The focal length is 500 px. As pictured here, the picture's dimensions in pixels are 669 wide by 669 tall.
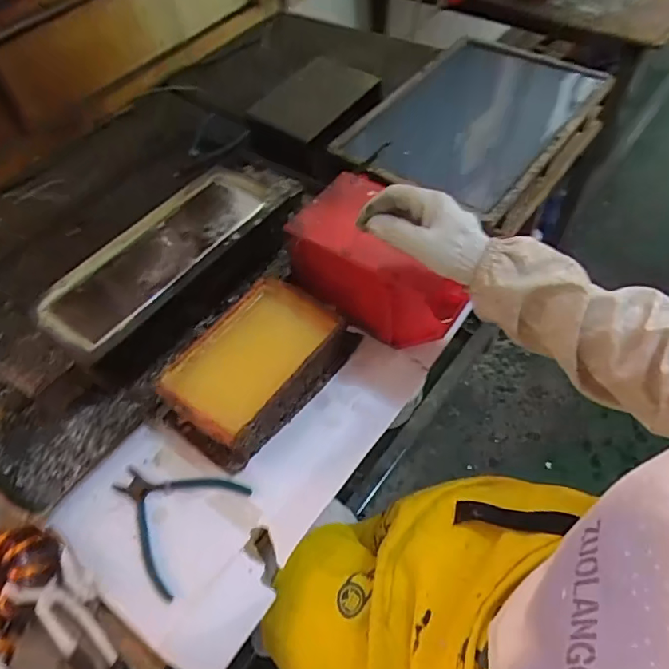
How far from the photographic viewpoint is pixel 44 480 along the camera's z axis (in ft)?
1.90

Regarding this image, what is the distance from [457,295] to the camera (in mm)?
581

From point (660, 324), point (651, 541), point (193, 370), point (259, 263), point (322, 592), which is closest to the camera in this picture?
point (651, 541)

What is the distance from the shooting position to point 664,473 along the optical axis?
246mm

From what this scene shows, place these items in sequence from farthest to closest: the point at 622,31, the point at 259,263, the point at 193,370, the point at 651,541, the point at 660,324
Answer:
the point at 622,31 → the point at 259,263 → the point at 193,370 → the point at 660,324 → the point at 651,541

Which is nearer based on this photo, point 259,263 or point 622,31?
point 259,263

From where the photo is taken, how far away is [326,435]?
57.7cm

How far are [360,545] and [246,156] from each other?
676 millimetres

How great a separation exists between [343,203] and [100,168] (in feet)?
2.06

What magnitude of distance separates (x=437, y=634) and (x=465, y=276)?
317 millimetres

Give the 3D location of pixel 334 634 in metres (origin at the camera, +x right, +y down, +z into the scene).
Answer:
(0.000, 0.281, 0.471)

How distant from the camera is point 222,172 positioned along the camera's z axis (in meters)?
0.72

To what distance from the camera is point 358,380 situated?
61.8 centimetres

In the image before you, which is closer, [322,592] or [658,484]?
[658,484]

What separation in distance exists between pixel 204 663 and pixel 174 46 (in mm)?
1118

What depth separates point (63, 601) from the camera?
497 millimetres

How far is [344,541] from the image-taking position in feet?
1.81

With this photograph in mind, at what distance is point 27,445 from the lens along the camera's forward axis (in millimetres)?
607

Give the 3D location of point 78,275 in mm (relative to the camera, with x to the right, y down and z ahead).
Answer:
(-327, -75, 642)

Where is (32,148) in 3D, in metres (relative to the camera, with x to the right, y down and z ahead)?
(-0.570, -0.352, 0.948)

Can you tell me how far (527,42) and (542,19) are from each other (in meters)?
0.65

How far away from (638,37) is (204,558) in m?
1.34

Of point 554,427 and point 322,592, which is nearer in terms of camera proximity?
point 322,592
